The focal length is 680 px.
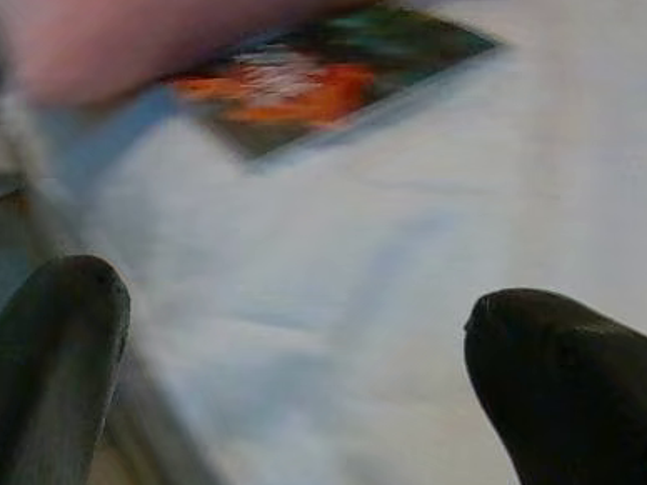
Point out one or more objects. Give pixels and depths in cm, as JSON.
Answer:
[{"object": "magazine", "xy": [324, 65], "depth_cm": 47.2}]

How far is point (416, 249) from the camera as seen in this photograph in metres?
0.317

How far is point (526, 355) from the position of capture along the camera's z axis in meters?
0.091

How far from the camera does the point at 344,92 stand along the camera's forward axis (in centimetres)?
44.0

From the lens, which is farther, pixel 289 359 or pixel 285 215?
pixel 285 215

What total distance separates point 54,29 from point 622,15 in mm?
385

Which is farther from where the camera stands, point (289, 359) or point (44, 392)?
point (289, 359)

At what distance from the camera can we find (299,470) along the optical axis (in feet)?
0.887

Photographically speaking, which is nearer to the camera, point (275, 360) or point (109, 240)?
point (275, 360)

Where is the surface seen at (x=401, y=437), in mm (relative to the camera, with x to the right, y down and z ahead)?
(29, 73, 258)

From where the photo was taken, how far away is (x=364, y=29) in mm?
507

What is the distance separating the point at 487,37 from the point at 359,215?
0.680 feet

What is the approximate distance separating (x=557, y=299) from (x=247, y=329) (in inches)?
8.64

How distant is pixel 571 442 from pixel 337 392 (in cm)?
20.2

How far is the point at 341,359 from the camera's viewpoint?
0.942 feet

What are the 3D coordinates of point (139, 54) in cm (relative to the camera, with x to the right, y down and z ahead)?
(-12.8, -13.1, 46.2)

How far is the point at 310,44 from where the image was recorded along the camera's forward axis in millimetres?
500

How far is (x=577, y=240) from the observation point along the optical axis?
0.303m
